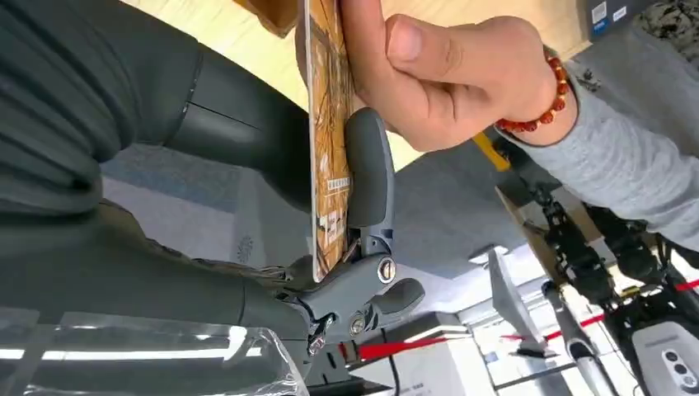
The camera is separated from the point at [416, 318] by 528 cm.
Of the point at [481, 313] and the point at [514, 181], the one in front from the camera's view is the point at [514, 181].
The scene depth at the point at [491, 167] is 228 cm.
The distance between the lens and the point at [256, 260] is 116 cm.
The point at [434, 193] lies at roughly 236 cm from the camera.
